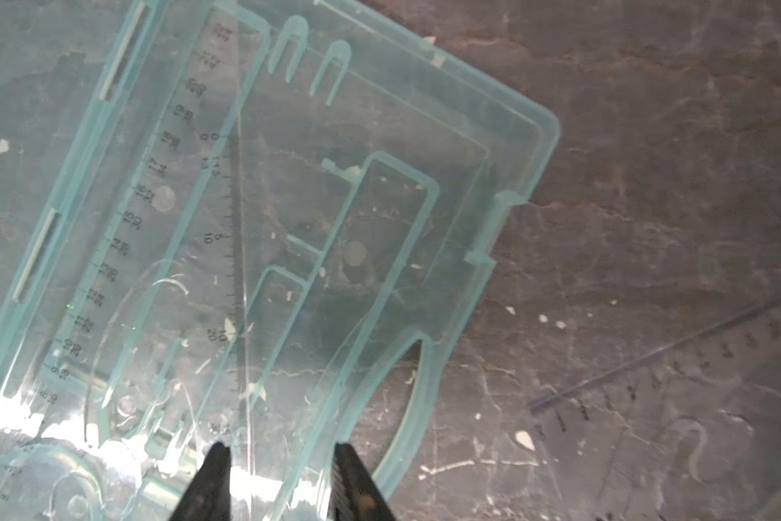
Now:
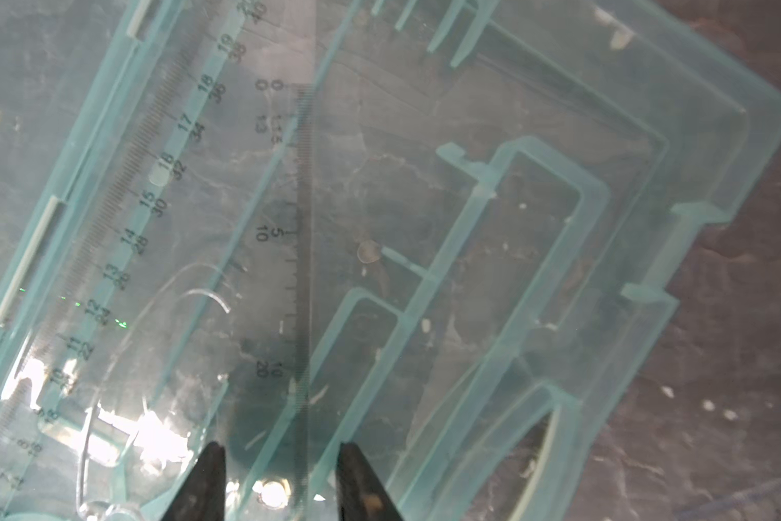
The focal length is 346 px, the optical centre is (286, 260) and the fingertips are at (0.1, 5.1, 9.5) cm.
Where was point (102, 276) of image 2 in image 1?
[98, 271]
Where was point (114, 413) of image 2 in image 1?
[108, 370]
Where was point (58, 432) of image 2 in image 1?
[69, 386]
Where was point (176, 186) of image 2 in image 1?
[147, 206]
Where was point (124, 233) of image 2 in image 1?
[113, 242]
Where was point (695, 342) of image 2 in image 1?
[525, 271]
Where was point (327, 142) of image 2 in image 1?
[246, 165]
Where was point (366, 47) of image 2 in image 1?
[268, 96]
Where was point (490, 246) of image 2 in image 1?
[363, 209]
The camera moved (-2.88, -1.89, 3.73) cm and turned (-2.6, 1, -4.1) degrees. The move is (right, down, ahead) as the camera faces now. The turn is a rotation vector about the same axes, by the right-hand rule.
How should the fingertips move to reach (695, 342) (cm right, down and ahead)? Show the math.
Same point in image 1: (525, 271)
Lens distortion: small
Corrected for the turn = (525, 271) rotated by (2.6, -1, 4.1) degrees = (515, 272)
Parallax in x = 515 − 695 = -180 px
Pixels from centre = 515 − 286 = 229 px
Depth = (focal length × move right − pixels from centre × move ahead) ÷ parallax = (346 × (-2.88) − 229 × 3.73) ÷ (-180) = (-996.48 − 854.17) ÷ (-180) = -1850.65 ÷ (-180) = 10.3 cm
Right of the camera = (x − centre x) × depth ÷ focal length = (695 − 286) × 10.3 ÷ 346 = 12.2 cm
Down from the camera = (y − centre y) × depth ÷ focal length = (342 − 260) × 10.3 ÷ 346 = 2.4 cm
Offset = (right, down, depth) − fingertips = (12.2, 2.4, 10.3) − (0.1, 5.1, 9.5) = (12.1, -2.7, 0.8) cm
Would closing now pinch that exact spot? no
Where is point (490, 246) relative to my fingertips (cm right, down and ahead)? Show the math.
Same point in image 1: (363, 209)
Lens distortion: small
Corrected for the turn = (363, 209) rotated by (2.6, -1, 4.1) degrees = (361, 199)
Parallax in x = 361 − 490 = -129 px
Pixels from centre = 361 − 286 = 75 px
Depth = (focal length × move right − pixels from centre × move ahead) ÷ parallax = (346 × (-2.88) − 75 × 3.73) ÷ (-129) = (-996.48 − 279.75) ÷ (-129) = -1276.23 ÷ (-129) = 9.9 cm
Right of the camera = (x − centre x) × depth ÷ focal length = (490 − 286) × 9.9 ÷ 346 = 5.8 cm
Down from the camera = (y − centre y) × depth ÷ focal length = (246 − 260) × 9.9 ÷ 346 = -0.4 cm
Offset = (right, down, depth) − fingertips = (5.8, -0.4, 9.9) − (0.1, 5.1, 9.5) = (5.7, -5.5, 0.4) cm
Would closing now pinch that exact spot? no
